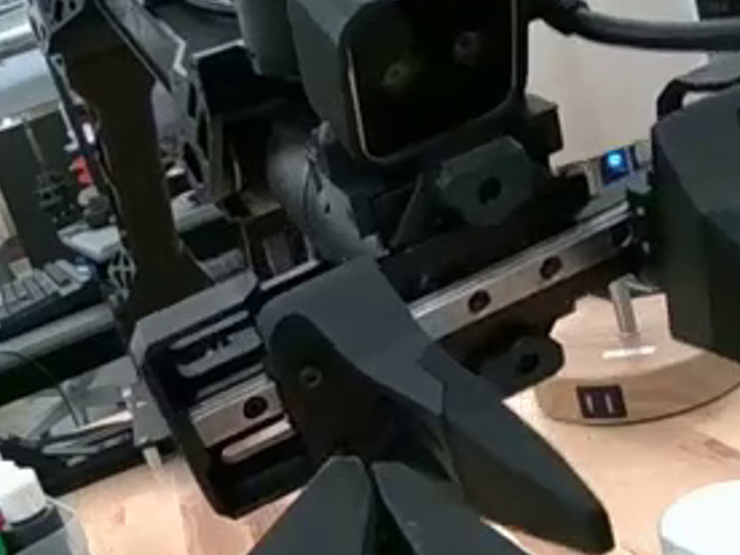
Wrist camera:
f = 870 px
Operator: If you measured straight from pixel (x=89, y=84) to pixel (x=390, y=478) with a ruler, what would you get, in centimetres? Reply in plain English.
Robot: The actual distance between pixel (x=89, y=84) and pixel (x=390, y=478) is close to 49.9 centimeters.
Operator: is pixel (x=516, y=280) nearer to camera compared to pixel (x=390, y=478)
(Y/N)
Robot: N
Operator: distance from pixel (x=103, y=360) to pixel (x=596, y=250), in centimetres? Reply in plain English.
Robot: Pixel (x=103, y=360) and pixel (x=596, y=250) sit about 99.6 centimeters from each other.
Operator: For pixel (x=103, y=360) and pixel (x=725, y=309), which is farther from the camera? Reply in plain English.
Robot: As for pixel (x=103, y=360) and pixel (x=725, y=309), the farther away is pixel (x=103, y=360).
Operator: Would pixel (x=89, y=84) be farther from the viewpoint than pixel (x=596, y=250)? (Y/N)
Robot: Y
Operator: Work out how far pixel (x=360, y=151) is from the camera's viewpoint. Answer in centimetres. Reply in plain English.
Robot: In this image, the depth of pixel (x=360, y=151) is roughly 22.0 centimeters.
Operator: how far is it pixel (x=725, y=309) to pixel (x=360, y=151)
Answer in centimetres. Reply in plain English.
Robot: The straight-line distance between pixel (x=725, y=309) and pixel (x=360, y=151) is 9.1 centimeters.
